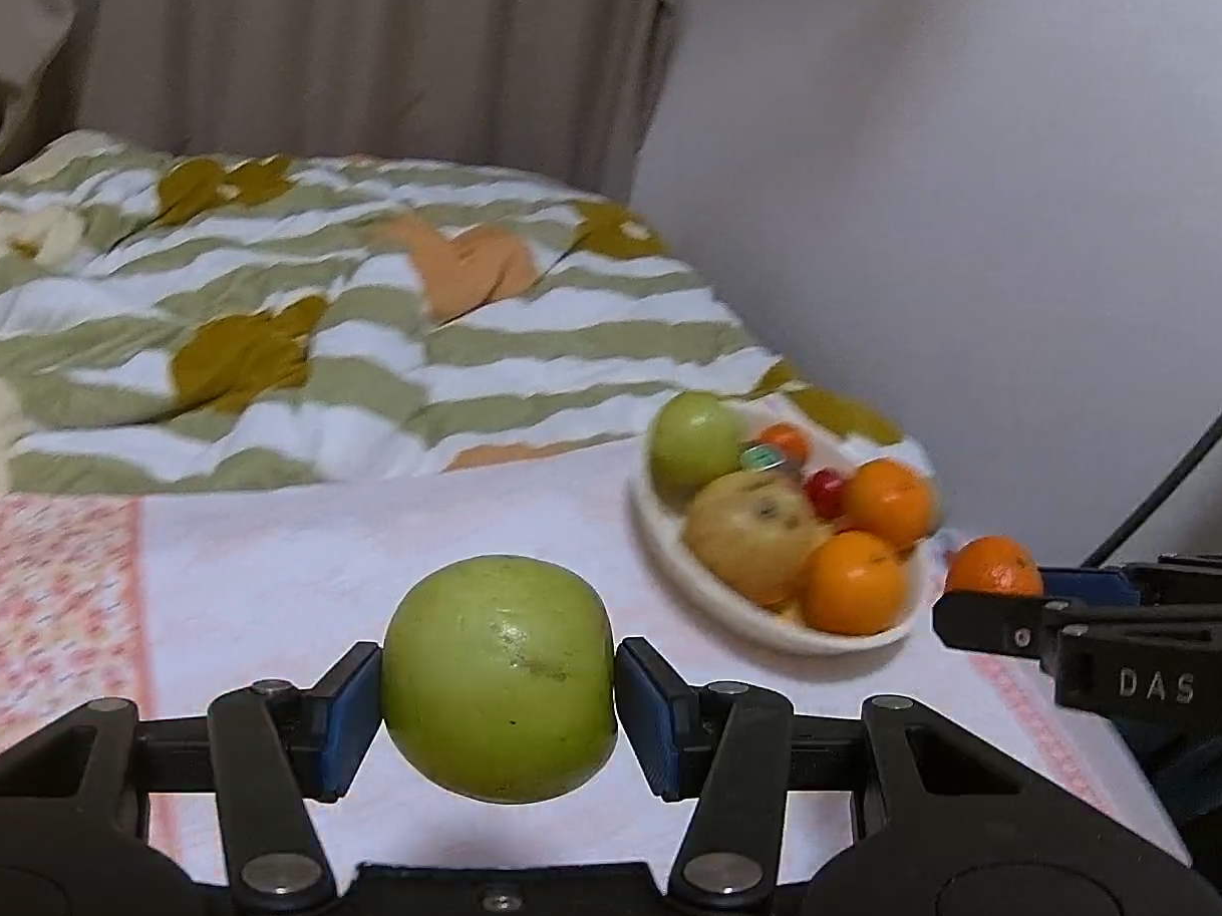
<question>With respect to the cream plate at column 755, row 623, where is the green apple at column 500, row 650 in depth from the camera: farther or closer?</question>
<answer>closer</answer>
<question>Given that the orange at column 856, row 587 won't move, must the green apple at column 500, row 650 go left or right to reach it?</question>
<answer>right</answer>
<question>Express, in the camera's frame, the shift needed to bring the orange at column 856, row 587 to the location of the cream plate at column 755, row 623: left/right, up/down, forward/back. Answer in metres. Count right and down and forward as positive.</question>
<answer>[-0.059, 0.015, -0.006]</answer>
